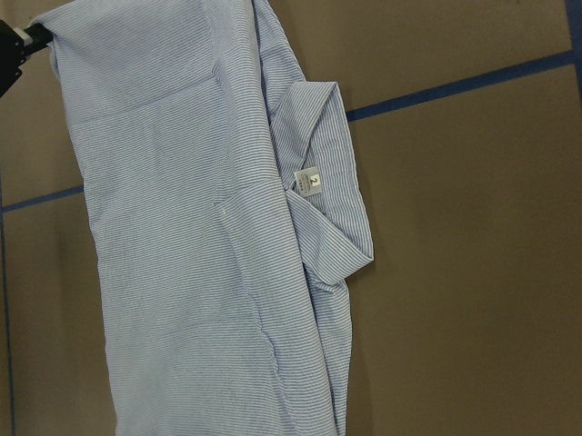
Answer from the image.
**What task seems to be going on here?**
Handling or folding a shirt

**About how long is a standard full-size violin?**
About 60 centimetres

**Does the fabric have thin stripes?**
Yes, it has thin blue and white stripes.

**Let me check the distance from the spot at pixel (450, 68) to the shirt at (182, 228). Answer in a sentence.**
The actual distance between the spot at pixel (450, 68) and the shirt at (182, 228) is close to 30.8 cm.

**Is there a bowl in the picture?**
No, there isn't one.

